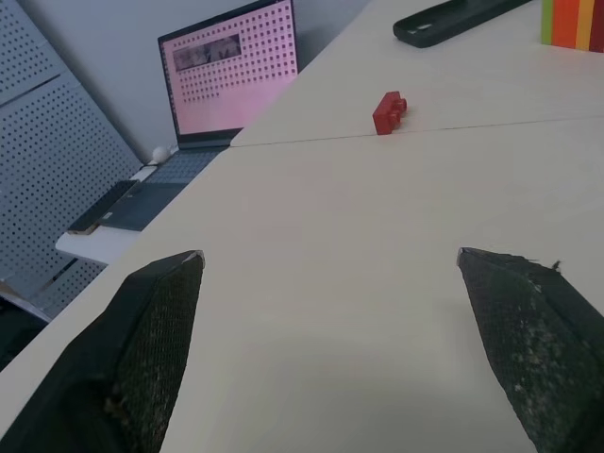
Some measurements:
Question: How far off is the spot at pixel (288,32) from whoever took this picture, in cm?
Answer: Roughly 71 cm.

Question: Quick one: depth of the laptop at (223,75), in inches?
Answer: 33 in from the camera.

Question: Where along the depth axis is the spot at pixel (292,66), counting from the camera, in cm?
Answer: Maybe 74 cm.

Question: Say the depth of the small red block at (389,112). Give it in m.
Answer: Maybe 0.29 m.

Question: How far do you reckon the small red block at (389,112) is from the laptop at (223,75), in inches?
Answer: Roughly 25 in.

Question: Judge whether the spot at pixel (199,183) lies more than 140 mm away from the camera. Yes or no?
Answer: yes

